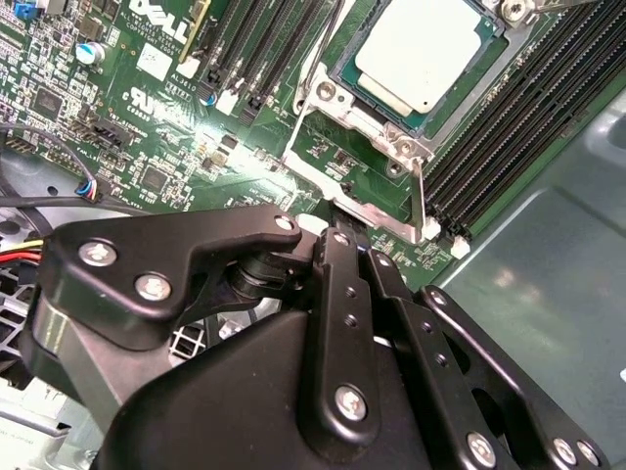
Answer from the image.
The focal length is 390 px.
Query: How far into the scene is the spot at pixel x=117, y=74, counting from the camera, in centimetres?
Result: 17.7
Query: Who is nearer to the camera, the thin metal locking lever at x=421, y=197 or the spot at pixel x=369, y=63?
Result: spot at pixel x=369, y=63
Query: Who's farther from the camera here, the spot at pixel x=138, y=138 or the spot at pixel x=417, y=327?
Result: spot at pixel x=138, y=138
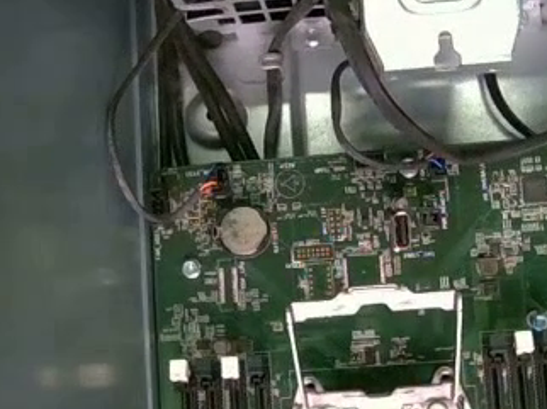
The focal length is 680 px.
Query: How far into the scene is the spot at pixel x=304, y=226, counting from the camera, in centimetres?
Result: 28.3
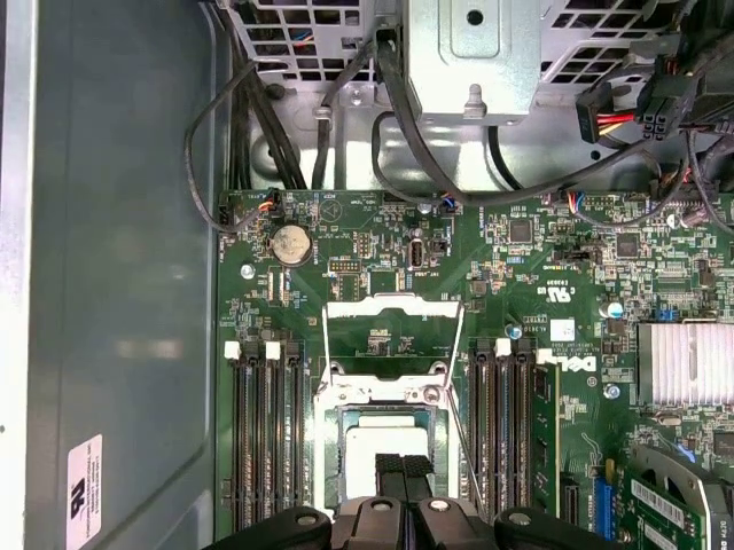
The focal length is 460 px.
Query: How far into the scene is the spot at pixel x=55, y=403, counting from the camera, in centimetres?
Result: 11.9
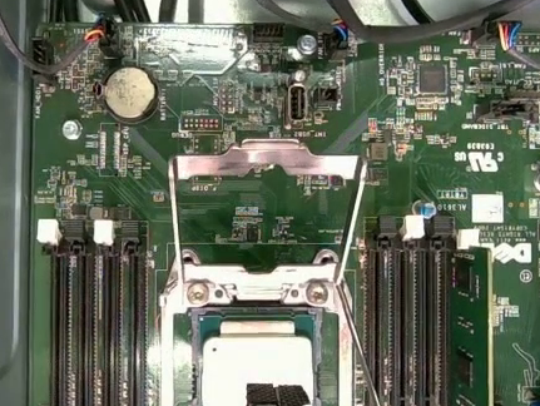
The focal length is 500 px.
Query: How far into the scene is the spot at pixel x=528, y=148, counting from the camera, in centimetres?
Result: 21.0
